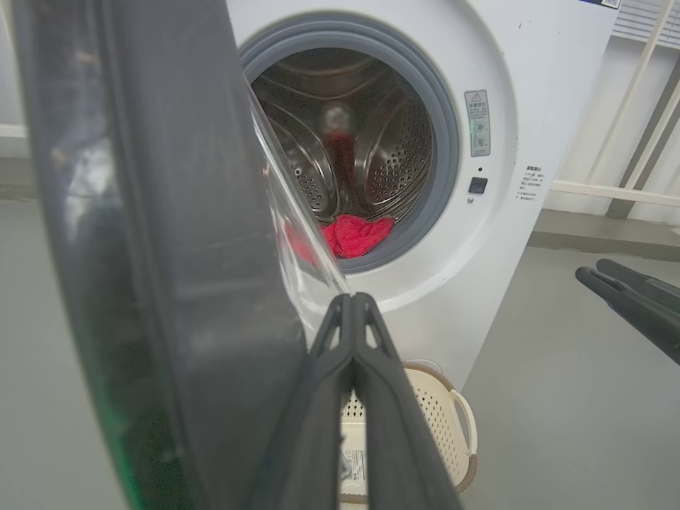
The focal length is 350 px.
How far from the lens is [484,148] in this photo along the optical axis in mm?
417

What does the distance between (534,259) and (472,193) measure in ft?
2.751

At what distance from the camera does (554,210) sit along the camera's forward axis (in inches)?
54.31

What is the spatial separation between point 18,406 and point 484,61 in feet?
2.872

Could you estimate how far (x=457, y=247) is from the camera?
493 mm

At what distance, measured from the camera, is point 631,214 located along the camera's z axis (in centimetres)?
141.8

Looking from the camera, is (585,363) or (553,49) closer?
(553,49)

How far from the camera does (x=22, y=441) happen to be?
0.536 meters

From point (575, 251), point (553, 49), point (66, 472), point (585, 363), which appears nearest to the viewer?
point (553, 49)

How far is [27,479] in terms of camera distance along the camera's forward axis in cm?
49.3

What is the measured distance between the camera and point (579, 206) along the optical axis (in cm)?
139.7

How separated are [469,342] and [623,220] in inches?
52.58

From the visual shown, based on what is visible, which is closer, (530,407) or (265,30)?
(265,30)

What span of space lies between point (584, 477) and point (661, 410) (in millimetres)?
288

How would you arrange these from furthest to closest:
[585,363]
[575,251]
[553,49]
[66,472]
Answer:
1. [575,251]
2. [585,363]
3. [66,472]
4. [553,49]

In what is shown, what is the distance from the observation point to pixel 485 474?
55.0 centimetres

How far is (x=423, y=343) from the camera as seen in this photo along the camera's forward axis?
0.576 m

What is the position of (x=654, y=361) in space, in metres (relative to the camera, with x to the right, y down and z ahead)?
(0.753, 0.256, 0.781)

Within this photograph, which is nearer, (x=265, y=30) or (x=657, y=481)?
(x=265, y=30)

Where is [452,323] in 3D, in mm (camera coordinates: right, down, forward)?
(181, 110, 550)

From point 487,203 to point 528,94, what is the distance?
0.140 meters

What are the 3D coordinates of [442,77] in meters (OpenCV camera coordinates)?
(0.115, -0.198, 0.376)

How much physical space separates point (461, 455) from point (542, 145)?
425mm
